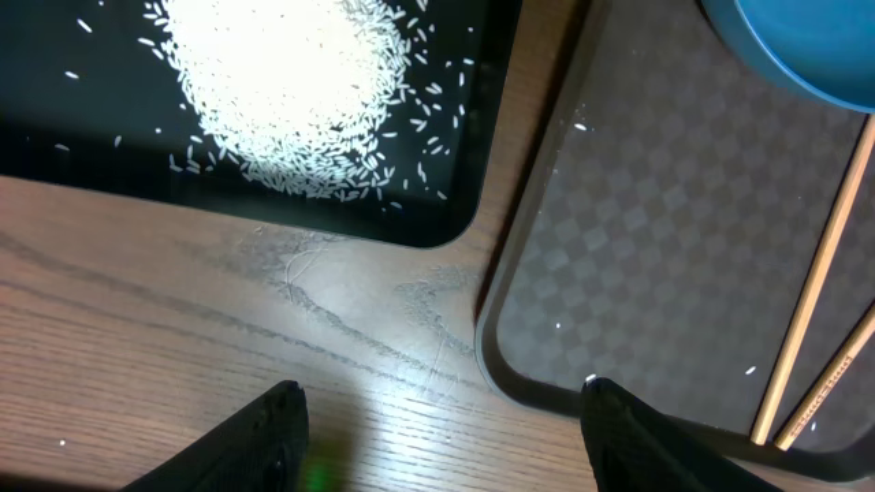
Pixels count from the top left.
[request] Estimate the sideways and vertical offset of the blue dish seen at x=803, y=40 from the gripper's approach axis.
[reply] The gripper should go 19.4 centimeters right and 6.8 centimeters up.
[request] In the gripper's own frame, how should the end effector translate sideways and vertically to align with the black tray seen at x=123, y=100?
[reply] Move 15.7 centimeters left and 4.2 centimeters up.
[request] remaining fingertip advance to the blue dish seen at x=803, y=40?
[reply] Close to 18.9 centimeters.
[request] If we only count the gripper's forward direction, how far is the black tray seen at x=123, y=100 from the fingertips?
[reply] 15.7 centimeters more.
